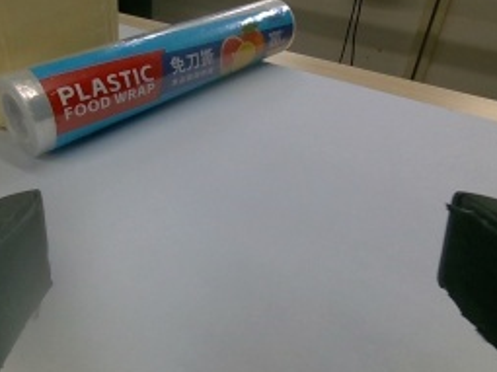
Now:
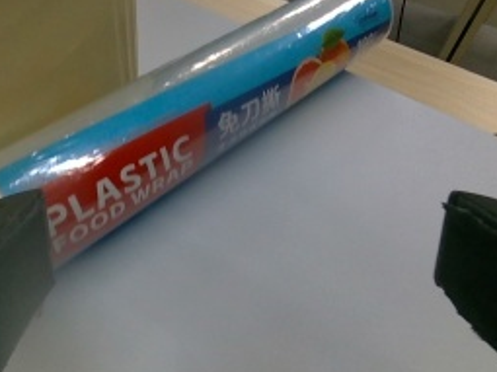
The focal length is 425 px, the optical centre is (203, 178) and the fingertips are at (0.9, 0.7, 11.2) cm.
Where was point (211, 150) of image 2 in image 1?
[167, 83]
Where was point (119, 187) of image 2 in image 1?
[106, 86]
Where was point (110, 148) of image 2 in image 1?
[100, 63]
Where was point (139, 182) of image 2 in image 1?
[119, 86]
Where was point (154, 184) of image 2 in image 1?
[129, 92]
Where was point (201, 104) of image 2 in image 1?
[158, 48]
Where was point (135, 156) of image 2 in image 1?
[116, 70]
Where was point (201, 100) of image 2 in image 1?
[158, 47]
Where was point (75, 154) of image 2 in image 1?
[79, 64]
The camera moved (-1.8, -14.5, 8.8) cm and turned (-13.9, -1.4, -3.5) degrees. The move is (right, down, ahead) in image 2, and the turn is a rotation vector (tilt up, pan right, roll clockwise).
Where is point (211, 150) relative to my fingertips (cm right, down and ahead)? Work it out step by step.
In image 1: (167, 83)
Lens distortion: small
With the camera's turn undone = (167, 83) rotated by (13.9, 1.4, 3.5) degrees = (184, -36)
Shift in y = -36 - 150 = -186 px
Pixels from centre = -36 - 178 = -214 px
Depth = (focal length · move down - pixels from centre · move ahead) / shift = (425 · (-14.5) - (-214) · 8.8) / (-186) = (-6162.5 - (-1883.2)) / (-186) = -4279.3 / (-186) = 23.0 cm
Right of the camera = (x - centre x) · depth / focal length = (211 - 203) · 23.0 / 425 = 0.4 cm
Down from the camera = (y - centre y) · depth / focal length = (150 - 178) · 23.0 / 425 = -1.5 cm
From the fingertips = (right, down, depth) - fingertips = (0.4, -1.5, 23.0) - (0.9, 0.7, 11.2) = (-0.5, -2.2, 11.8) cm
Would the fingertips close on that exact spot? no
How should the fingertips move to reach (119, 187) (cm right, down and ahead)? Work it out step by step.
In image 1: (106, 86)
Lens distortion: small
With the camera's turn undone = (106, 86) rotated by (13.9, 1.4, 3.5) degrees = (118, -36)
Shift in y = -36 - 187 = -223 px
Pixels from centre = -36 - 178 = -214 px
Depth = (focal length · move down - pixels from centre · move ahead) / shift = (425 · (-14.5) - (-214) · 8.8) / (-223) = (-6162.5 - (-1883.2)) / (-223) = -4279.3 / (-223) = 19.2 cm
Right of the camera = (x - centre x) · depth / focal length = (119 - 203) · 19.2 / 425 = -3.8 cm
Down from the camera = (y - centre y) · depth / focal length = (187 - 178) · 19.2 / 425 = 0.4 cm
From the fingertips = (right, down, depth) - fingertips = (-3.8, 0.4, 19.2) - (0.9, 0.7, 11.2) = (-4.7, -0.3, 8.0) cm
Would the fingertips close on that exact spot? no
